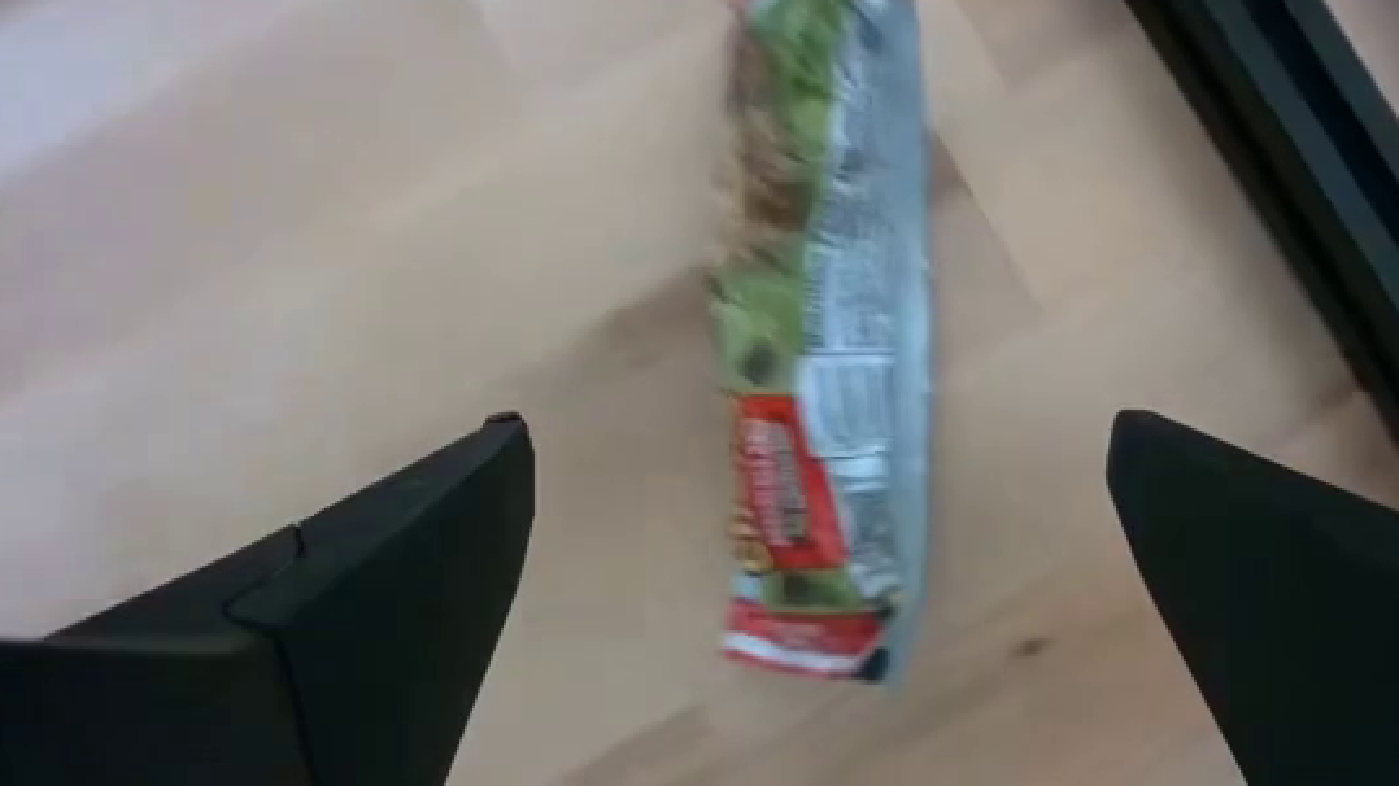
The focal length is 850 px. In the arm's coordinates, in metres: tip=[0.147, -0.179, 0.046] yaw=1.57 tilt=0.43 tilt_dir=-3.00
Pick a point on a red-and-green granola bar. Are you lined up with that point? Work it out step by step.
Red-and-green granola bar: pixel (824, 447)
Where the gripper would land: (841, 433)
Offset right in the image ≈ -0.003 m
Offset up in the image ≈ -0.002 m
Image right, in the arm's axes = (cos(yaw), sin(yaw)) = (cos(1.57), sin(1.57)) = (0.001, 1.000)
Image up, in the arm's axes = (-sin(yaw), cos(yaw)) = (-1.000, 0.001)
Move = offset right · image right + offset up · image up = -0.003 · (0.001, 1.000) + (-0.002) · (-1.000, 0.001) = (0.002, -0.003) m
Goal = tip + move = (0.147, -0.179) + (0.002, -0.003) = (0.149, -0.182) m
Distance to move = √(0.002² + (-0.003)²) = 0.004 m
Lined up (within 0.02 m)? 0.004 < 0.02, so yes
